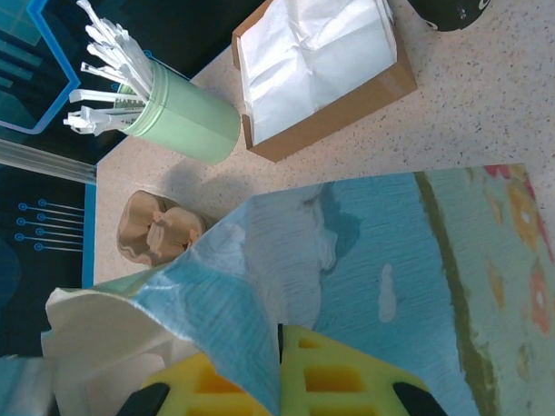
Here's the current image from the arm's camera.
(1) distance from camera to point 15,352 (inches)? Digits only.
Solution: 27.4
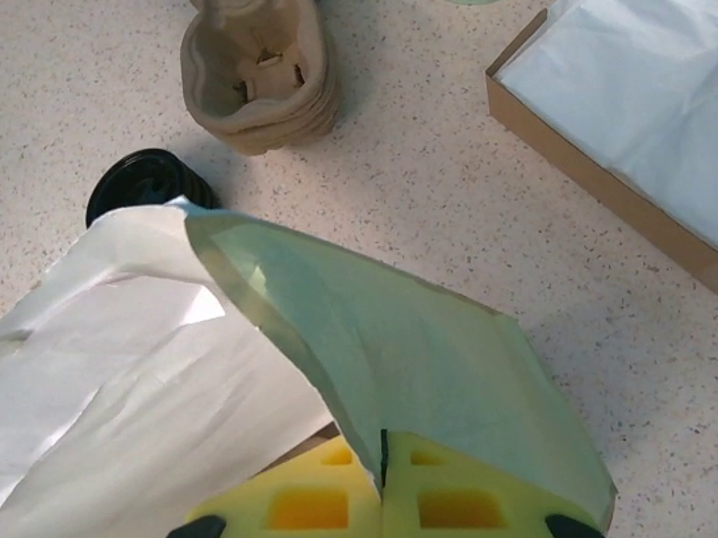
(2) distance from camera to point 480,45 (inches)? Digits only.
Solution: 15.7
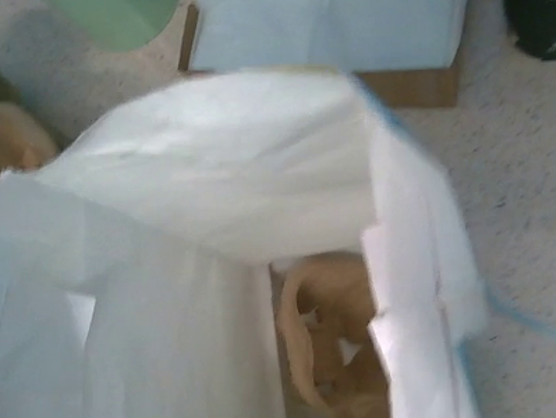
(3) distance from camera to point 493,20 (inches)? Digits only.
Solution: 16.4
